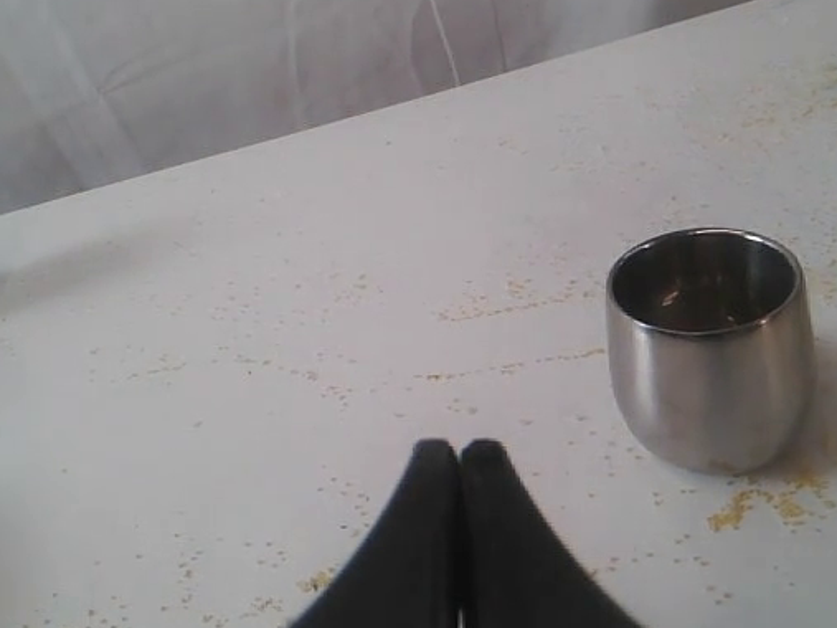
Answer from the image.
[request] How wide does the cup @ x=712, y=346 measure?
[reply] 7.1 cm
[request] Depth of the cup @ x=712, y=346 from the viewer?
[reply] 27.2 cm
